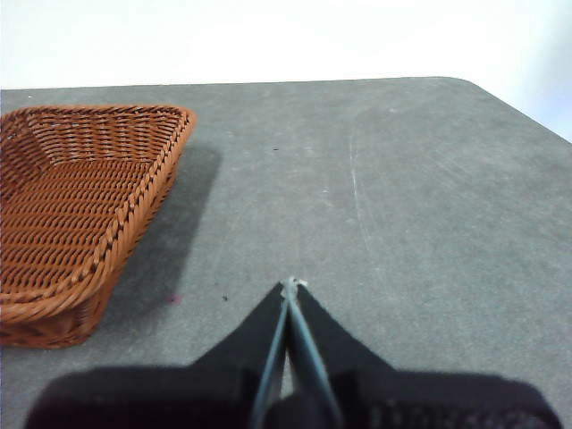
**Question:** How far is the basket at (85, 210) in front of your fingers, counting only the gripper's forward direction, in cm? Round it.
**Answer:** around 22 cm

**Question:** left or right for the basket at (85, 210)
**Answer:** left

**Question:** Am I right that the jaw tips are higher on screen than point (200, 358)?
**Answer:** yes

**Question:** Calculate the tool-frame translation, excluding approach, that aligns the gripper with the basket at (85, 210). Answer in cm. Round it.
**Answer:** left 18 cm and down 5 cm

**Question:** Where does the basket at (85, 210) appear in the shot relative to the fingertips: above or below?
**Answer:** above

